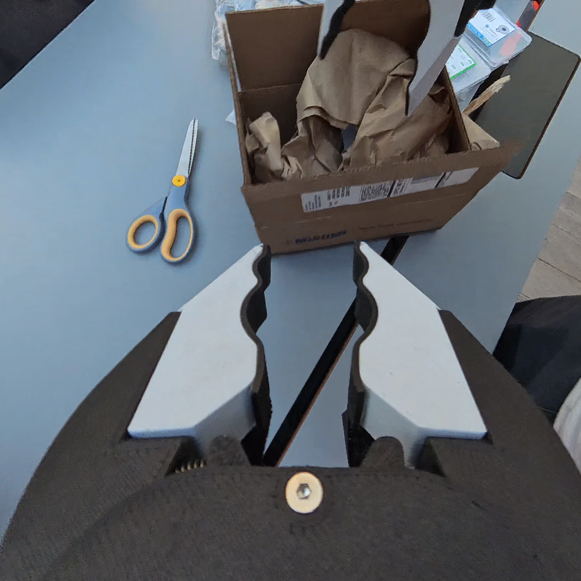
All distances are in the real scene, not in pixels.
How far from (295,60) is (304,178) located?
0.167 meters

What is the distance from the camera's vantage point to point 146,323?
39.6 cm

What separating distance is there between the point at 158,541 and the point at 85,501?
0.71 inches

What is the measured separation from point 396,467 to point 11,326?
488 mm

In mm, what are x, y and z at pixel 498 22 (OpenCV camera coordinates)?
(321, -412, 432)

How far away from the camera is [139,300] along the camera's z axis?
1.316 ft

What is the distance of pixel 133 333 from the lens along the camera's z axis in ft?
1.293

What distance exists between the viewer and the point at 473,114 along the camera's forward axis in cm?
42.7

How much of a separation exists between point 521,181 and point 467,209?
9.3 centimetres

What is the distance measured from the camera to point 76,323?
0.399m

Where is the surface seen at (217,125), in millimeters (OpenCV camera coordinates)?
(-100, -236, 439)

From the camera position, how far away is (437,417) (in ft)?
0.210

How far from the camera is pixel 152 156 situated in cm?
43.4

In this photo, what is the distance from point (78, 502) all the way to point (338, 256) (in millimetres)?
366

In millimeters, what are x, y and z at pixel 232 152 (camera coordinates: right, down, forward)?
(-77, -194, 432)

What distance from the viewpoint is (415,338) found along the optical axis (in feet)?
0.270

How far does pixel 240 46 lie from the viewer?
28.4cm

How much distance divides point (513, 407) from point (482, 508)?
2.6cm
